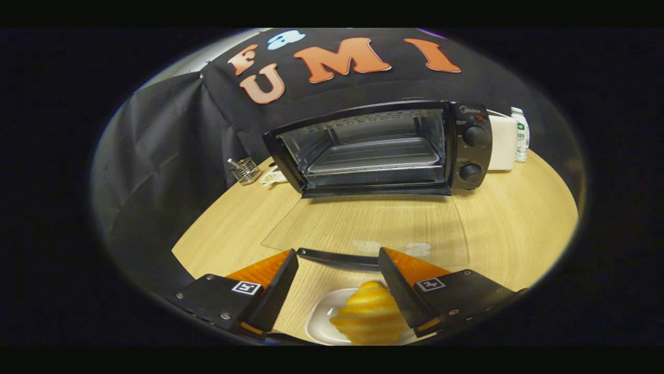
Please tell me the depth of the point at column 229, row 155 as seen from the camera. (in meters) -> roughly 0.867 m
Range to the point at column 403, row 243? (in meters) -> roughly 0.224 m
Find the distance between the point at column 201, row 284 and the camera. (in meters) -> roughly 0.077 m
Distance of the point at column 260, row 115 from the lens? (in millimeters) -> roughly 684 mm
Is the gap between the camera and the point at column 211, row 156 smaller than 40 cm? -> no
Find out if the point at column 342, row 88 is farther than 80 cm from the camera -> no
